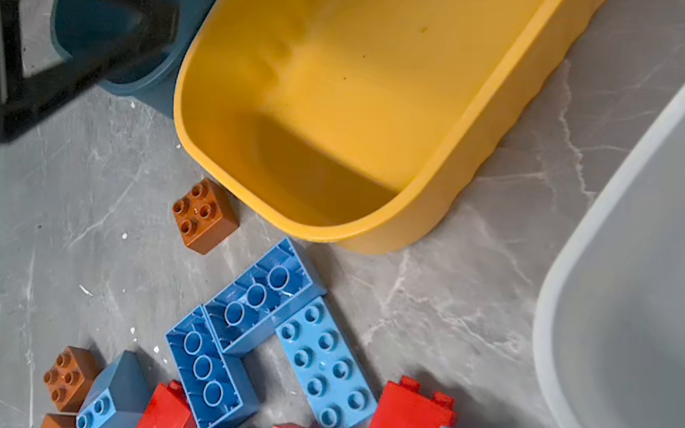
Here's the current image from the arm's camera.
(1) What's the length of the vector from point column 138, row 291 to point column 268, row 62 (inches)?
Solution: about 6.5 in
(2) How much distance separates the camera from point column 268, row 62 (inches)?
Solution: about 12.9 in
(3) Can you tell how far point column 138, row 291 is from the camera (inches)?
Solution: about 13.7 in
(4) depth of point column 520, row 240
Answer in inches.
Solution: about 10.5 in
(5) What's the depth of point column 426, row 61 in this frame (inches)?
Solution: about 12.3 in
